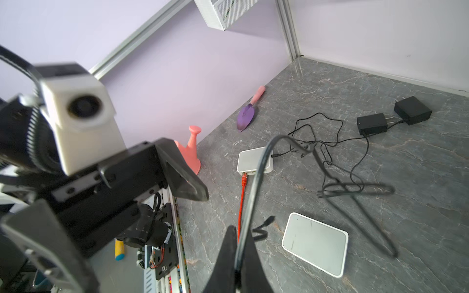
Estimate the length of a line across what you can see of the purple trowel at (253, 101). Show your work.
Physical size ≈ 20.0 cm
Endpoints: (238, 129), (262, 86)
Size in pixels = √((262 - 238)² + (129 - 86)²) = 49 px
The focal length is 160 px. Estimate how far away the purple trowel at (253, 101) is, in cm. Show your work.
Depth = focal length × physical size / size in pixels = 160 × 20.0 / 49 = 65.3 cm
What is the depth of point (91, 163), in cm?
15.4
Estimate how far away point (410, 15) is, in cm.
35.1
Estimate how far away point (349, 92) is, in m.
0.475
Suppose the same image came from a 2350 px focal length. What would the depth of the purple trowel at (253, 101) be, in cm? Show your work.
Depth = focal length × physical size / size in pixels = 2350 × 20.0 / 49 = 959.2 cm
